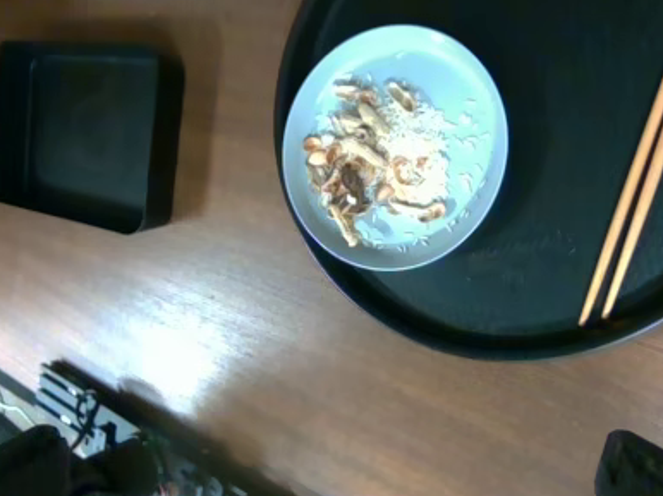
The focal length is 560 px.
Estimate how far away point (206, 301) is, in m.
0.560
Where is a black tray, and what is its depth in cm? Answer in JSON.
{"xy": [565, 12], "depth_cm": 38.1}
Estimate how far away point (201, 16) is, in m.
0.540
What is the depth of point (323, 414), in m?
0.501
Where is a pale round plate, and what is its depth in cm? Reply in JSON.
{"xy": [406, 54], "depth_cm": 43.3}
